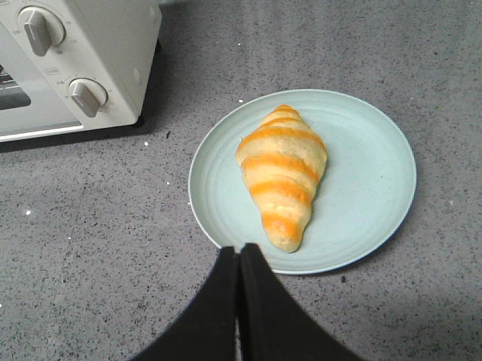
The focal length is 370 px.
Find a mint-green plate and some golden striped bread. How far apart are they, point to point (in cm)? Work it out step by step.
Mint-green plate: at (362, 202), depth: about 32.5 cm
Golden striped bread: at (282, 157), depth: about 31.7 cm
Offset across the image: about 8.2 cm
Depth offset = 32.5 - 31.7 = 0.8 cm
Total distance = sqrt(offset across the image^2 + depth offset^2) = sqrt(8.2^2 + 0.8^2) = 8.2 cm
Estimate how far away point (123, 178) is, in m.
0.402
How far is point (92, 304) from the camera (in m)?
0.322
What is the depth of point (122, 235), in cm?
35.9
